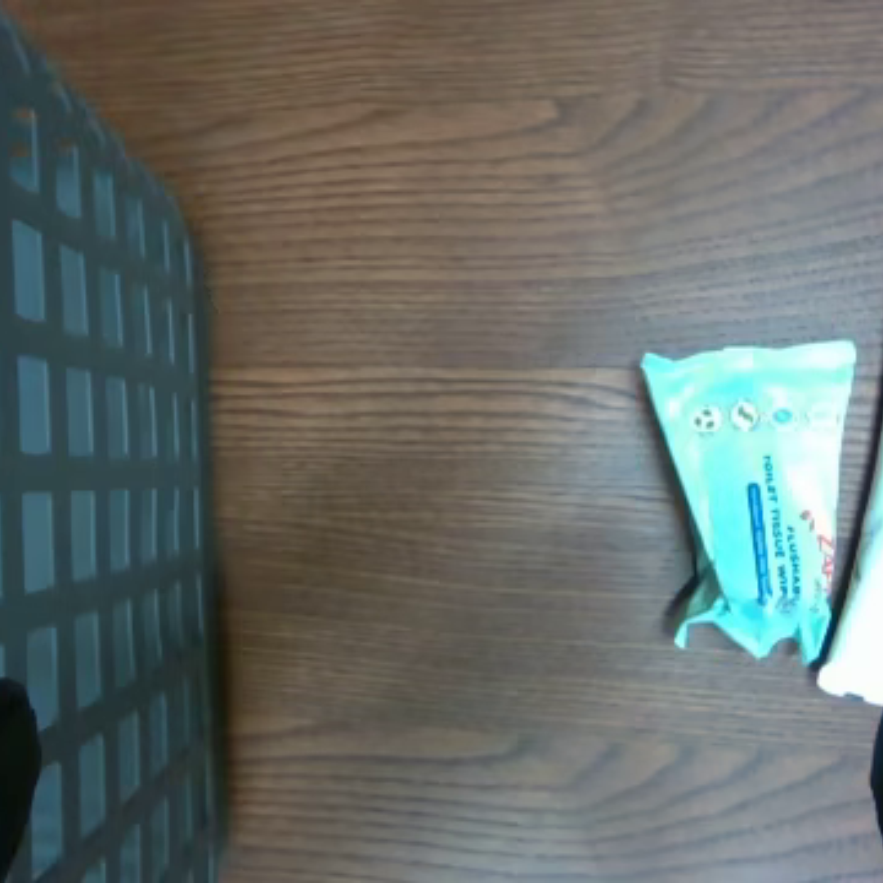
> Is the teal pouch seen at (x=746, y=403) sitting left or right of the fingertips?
Right.
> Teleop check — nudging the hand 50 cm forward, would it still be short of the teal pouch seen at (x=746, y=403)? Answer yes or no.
No.
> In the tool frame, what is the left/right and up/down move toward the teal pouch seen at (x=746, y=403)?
12.1 cm to the right; 5.2 cm down.
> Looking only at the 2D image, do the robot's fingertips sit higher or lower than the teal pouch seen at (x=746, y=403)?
Lower.
